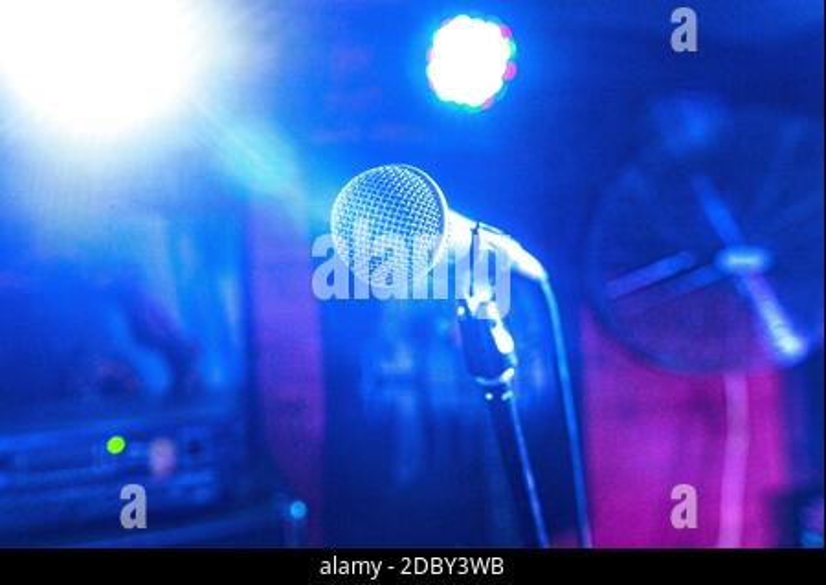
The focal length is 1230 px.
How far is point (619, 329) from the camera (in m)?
0.718
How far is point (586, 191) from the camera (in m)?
0.711
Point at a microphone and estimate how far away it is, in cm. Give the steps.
Pixel: (456, 239)
Endpoints: (371, 169), (588, 543)
Size in pixels = sqrt((588 - 371)**2 + (543 - 169)**2) = 432 px
Real size ~ 18.3 cm
Distance from the camera = focal length * real size / size in pixels = 1230 * 18.3 / 432 = 52.1 cm
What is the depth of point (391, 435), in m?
0.674
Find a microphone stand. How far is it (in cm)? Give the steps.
Pixel: (500, 376)
Endpoints: (478, 222), (547, 545)
Size in pixels = sqrt((547 - 478)**2 + (545 - 222)**2) = 330 px
Real size ~ 14.7 cm
Distance from the camera = focal length * real size / size in pixels = 1230 * 14.7 / 330 = 54.8 cm
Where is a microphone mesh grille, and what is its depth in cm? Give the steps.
Pixel: (390, 224)
Endpoints: (371, 283), (408, 167)
Size in pixels = sqrt((408 - 371)**2 + (283 - 167)**2) = 122 px
Real size ~ 5.1 cm
Distance from the camera = focal length * real size / size in pixels = 1230 * 5.1 / 122 = 51.4 cm
